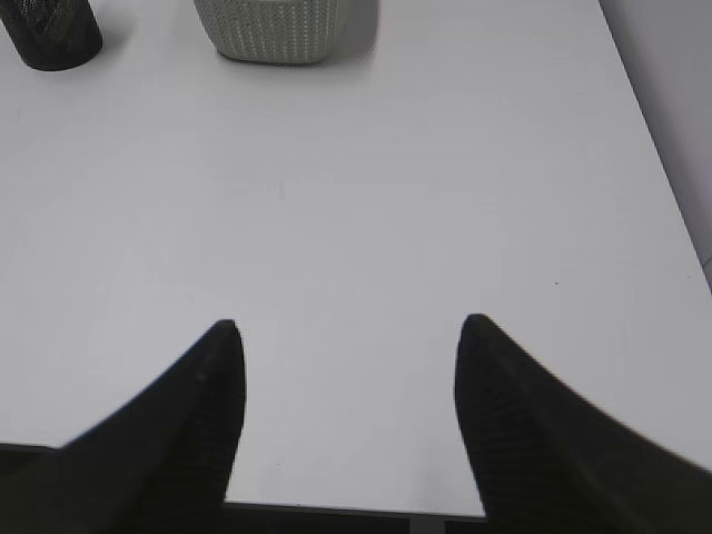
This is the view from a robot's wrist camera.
The left/right displacement of the basket at (x=278, y=28) relative to the tool tip is 0.058 m to the left.
Moving straight along its axis, the tool tip reaches the level of the basket at (x=278, y=28) after 0.427 m.
In image space, the end effector points at the basket at (x=278, y=28) after moving up.
